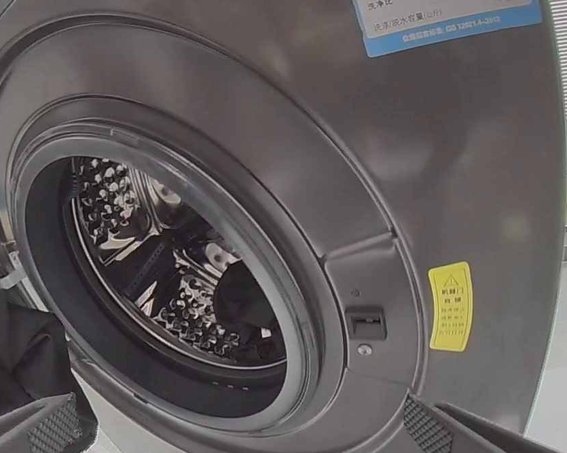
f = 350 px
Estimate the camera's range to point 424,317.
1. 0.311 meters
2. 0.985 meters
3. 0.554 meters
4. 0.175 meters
4
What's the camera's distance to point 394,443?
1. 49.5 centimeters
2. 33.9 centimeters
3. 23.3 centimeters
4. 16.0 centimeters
3
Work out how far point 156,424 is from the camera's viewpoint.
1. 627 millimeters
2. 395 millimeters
2
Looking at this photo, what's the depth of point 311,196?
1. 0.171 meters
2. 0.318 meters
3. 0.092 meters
1
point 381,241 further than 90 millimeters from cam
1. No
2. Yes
2
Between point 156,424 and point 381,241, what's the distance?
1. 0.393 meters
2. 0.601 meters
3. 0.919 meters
1
